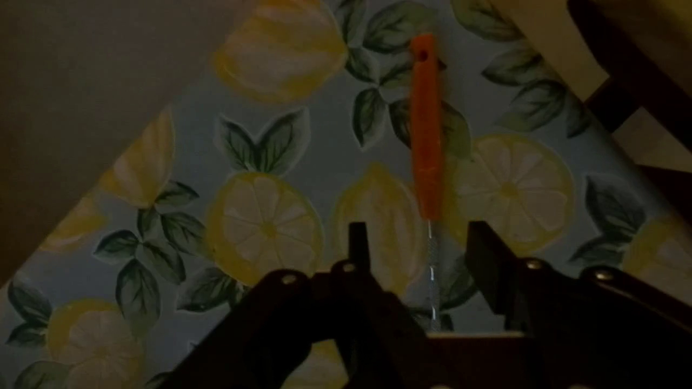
1. What's the grasp width for the orange handle? I need it in inches.
0.7 inches
2. What's the real length of the orange handle, longest dimension? I need it in inches.
4.2 inches
3. How far is the orange handle at (426,106) to the lemon-print cloth at (267,161)? I need it in inches.
4.0 inches
